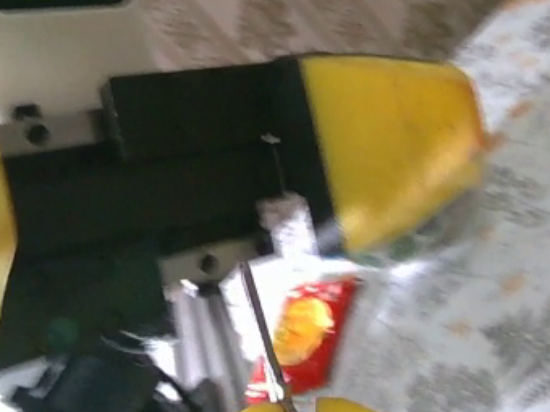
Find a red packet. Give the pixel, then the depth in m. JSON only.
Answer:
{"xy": [311, 333], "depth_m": 0.485}

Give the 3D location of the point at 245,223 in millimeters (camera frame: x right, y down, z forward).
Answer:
(-9, 6, 197)

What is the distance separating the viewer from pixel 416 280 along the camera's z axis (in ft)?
1.513

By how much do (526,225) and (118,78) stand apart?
32.5 cm

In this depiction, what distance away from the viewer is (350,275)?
0.521 meters

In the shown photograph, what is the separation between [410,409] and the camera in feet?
1.245

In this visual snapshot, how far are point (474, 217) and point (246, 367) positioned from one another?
0.764 ft

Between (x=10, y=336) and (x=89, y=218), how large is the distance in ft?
0.113

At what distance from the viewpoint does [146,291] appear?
0.170 metres

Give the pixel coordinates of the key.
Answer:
[272,351]

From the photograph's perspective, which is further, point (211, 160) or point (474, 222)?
point (474, 222)

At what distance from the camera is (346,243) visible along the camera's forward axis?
18.0 cm

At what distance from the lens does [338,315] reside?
0.486 m

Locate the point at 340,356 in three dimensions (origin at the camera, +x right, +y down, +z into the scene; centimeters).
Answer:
(4.8, 11.0, 46.5)

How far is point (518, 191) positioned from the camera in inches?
17.53

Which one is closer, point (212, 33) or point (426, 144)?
point (426, 144)

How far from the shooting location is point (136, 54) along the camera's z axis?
183mm

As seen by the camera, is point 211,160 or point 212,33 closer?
point 211,160

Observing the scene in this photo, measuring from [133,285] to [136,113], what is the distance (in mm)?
46
